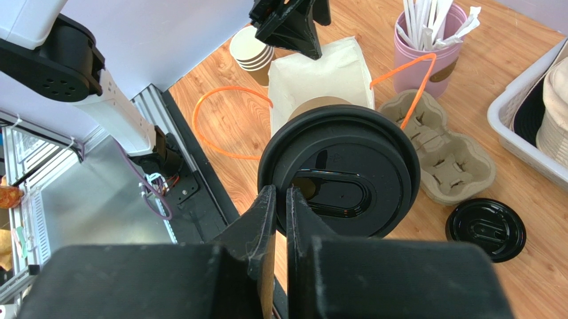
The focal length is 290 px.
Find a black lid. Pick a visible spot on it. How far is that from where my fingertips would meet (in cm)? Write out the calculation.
Where the fingertips would meet: at (279, 191), depth ≈ 14.9 cm
Black lid: at (340, 169), depth ≈ 14.8 cm
Forward = object depth - fingertip depth = 14.8 - 14.9 = -0.1 cm
Right of the fingertips ≈ 3.2 cm
Down from the fingertips ≈ -1.1 cm
Distance = √(forward² + right² + down²) = √((-0.1)² + 3.2² + (-1.1)²) = 3.4 cm
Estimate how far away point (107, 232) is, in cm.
72.8
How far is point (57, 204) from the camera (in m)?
0.83
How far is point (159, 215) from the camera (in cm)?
67.6
